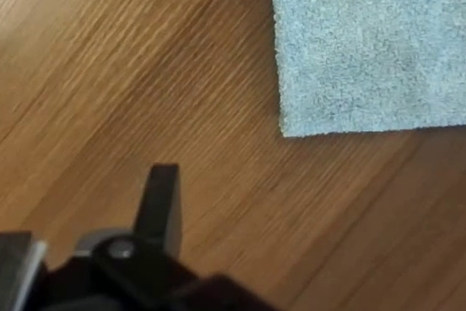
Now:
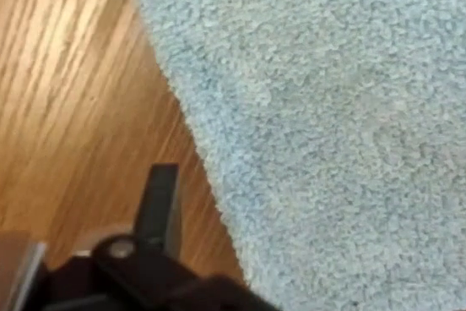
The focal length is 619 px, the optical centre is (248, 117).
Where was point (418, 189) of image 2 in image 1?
[377, 62]
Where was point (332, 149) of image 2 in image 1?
[340, 32]
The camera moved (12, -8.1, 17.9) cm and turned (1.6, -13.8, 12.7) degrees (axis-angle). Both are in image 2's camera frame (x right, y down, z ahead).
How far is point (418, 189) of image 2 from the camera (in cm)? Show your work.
In image 1: (377, 62)
Lens distortion: small
Corrected for the turn = (377, 62) rotated by (-1.6, 13.8, -12.7) degrees = (527, 29)
Parallax in y = 29 - 189 = -160 px
Pixels from centre = 29 - 117 = -88 px
Depth = (focal length * move down - pixels from centre * move ahead) / parallax = (619 * (-8.1) - (-88) * 17.9) / (-160) = (-5013.9 - (-1575.2)) / (-160) = -3438.7 / (-160) = 21.5 cm
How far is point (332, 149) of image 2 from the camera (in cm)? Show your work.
In image 1: (340, 32)
Lens distortion: small
Corrected for the turn = (340, 32) rotated by (-1.6, 13.8, -12.7) degrees = (478, 8)
Parallax in x = 478 - 332 = 146 px
Pixels from centre = 478 - 248 = 230 px
Depth = (focal length * move right - pixels from centre * move ahead) / parallax = (619 * 12 - 230 * 17.9) / 146 = (7428 - 4117) / 146 = 3311 / 146 = 22.7 cm
